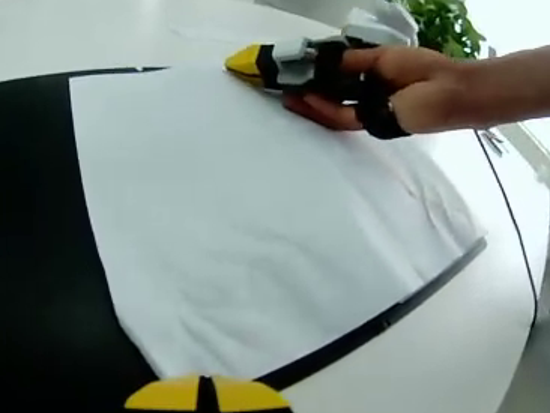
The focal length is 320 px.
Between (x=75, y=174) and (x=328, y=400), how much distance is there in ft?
0.617

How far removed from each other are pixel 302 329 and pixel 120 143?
16.5cm

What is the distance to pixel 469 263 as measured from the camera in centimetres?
26.9

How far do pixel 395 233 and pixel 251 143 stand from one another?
129mm

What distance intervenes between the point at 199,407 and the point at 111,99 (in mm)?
244

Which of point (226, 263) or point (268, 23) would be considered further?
point (268, 23)

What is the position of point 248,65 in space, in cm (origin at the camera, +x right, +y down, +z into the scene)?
(-2.1, -14.3, 29.9)

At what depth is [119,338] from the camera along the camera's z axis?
111 mm

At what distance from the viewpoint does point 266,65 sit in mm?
287

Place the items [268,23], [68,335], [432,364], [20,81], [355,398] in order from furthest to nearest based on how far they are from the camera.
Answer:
[268,23] → [20,81] → [432,364] → [355,398] → [68,335]

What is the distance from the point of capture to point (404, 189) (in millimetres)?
282

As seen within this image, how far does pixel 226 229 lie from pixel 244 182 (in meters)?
0.044

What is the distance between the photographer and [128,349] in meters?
0.110

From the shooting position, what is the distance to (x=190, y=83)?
11.41 inches

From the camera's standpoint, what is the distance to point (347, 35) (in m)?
0.260

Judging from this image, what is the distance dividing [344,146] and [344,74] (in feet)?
0.223

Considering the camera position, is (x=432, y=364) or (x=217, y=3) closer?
(x=432, y=364)

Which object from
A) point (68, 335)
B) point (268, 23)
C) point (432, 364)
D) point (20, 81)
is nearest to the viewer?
point (68, 335)

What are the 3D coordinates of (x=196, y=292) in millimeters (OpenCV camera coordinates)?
(-36, 40, 139)

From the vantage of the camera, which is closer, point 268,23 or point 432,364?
point 432,364

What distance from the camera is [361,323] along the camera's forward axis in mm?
162

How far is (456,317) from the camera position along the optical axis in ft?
0.677

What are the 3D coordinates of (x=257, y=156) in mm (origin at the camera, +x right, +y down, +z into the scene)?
(-12, -37, 232)
